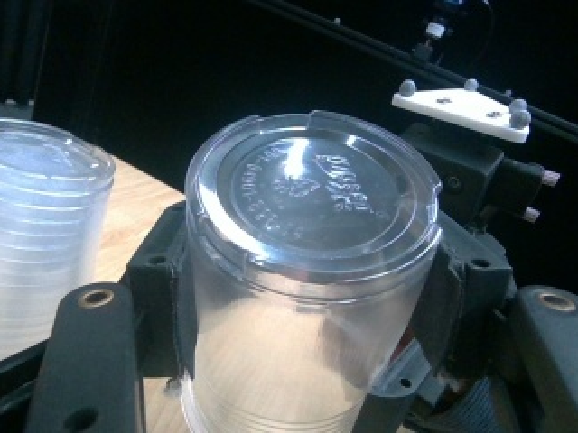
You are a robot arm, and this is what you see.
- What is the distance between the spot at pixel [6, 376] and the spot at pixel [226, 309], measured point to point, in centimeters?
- 3.8 cm.
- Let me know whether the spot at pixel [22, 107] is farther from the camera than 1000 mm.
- Yep.
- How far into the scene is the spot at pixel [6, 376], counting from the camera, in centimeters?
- 6.0 cm.
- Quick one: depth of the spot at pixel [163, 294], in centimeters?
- 7.5 cm.
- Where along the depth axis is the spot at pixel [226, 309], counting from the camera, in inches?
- 3.0 in.
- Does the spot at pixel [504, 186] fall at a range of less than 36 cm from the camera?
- Yep.
